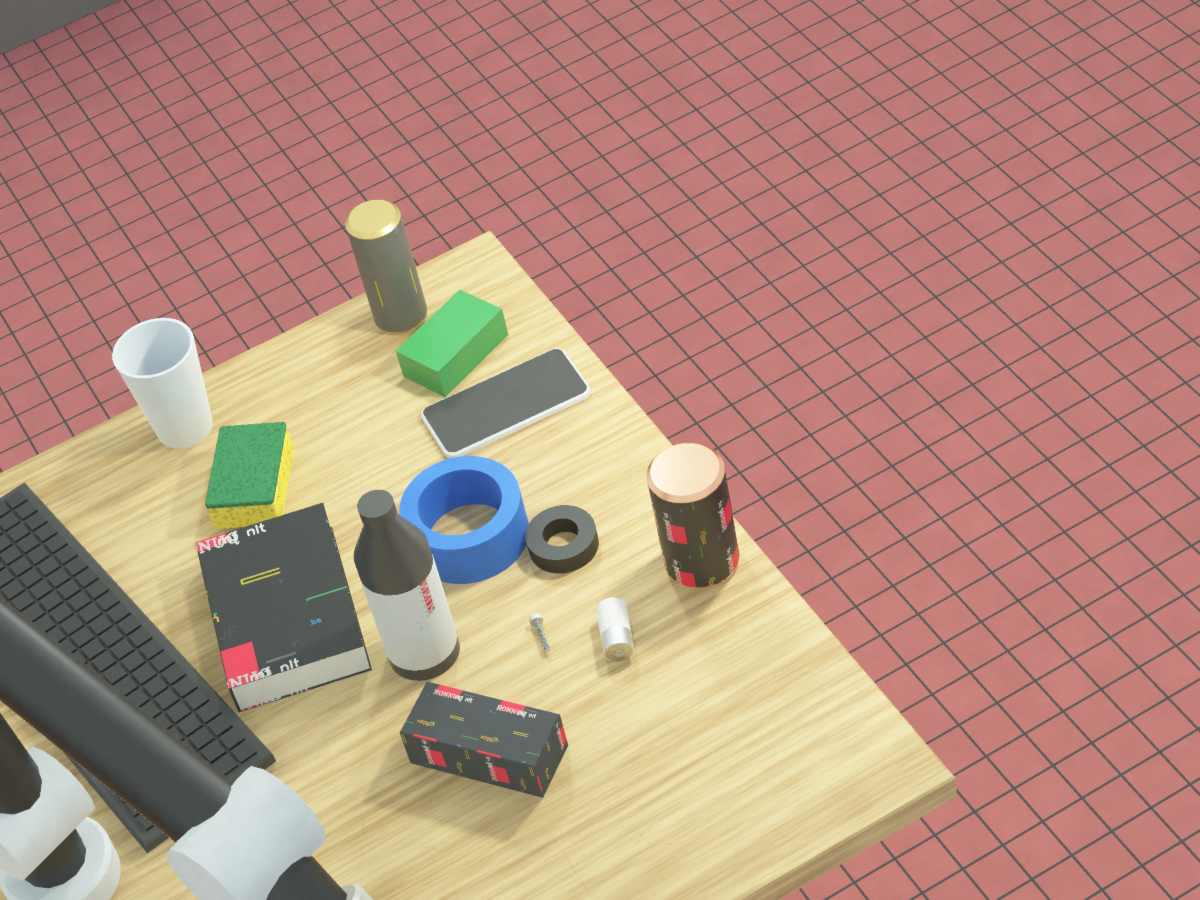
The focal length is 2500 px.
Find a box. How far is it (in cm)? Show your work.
Position in the image: (484, 739)
Opposite edges: (407, 718), (561, 758)
Span in the image = sqrt((561 - 407)^2 + (758 - 718)^2) = 159 px
Actual span ≈ 13.2 cm
Distance = focal length * actual span / span in the image = 2500 * 13.2 / 159 = 207.5 cm
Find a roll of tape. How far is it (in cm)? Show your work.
Position in the image: (461, 490)
Opposite edges: (436, 463), (504, 570)
Span in the image = sqrt((504 - 436)^2 + (570 - 463)^2) = 127 px
Actual span ≈ 11.8 cm
Distance = focal length * actual span / span in the image = 2500 * 11.8 / 127 = 232.3 cm
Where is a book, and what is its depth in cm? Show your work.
Position in the image: (281, 607)
Opposite edges: (214, 626), (348, 588)
Span in the image = sqrt((348 - 214)^2 + (626 - 588)^2) = 139 px
Actual span ≈ 12.1 cm
Distance = focal length * actual span / span in the image = 2500 * 12.1 / 139 = 217.6 cm
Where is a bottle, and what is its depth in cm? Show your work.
Position in the image: (404, 591)
Opposite edges: (366, 596), (437, 572)
Span in the image = sqrt((437 - 366)^2 + (596 - 572)^2) = 75 px
Actual span ≈ 6.2 cm
Distance = focal length * actual span / span in the image = 2500 * 6.2 / 75 = 206.7 cm
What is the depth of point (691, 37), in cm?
370.0
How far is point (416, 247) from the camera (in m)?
3.482
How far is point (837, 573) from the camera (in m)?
2.984
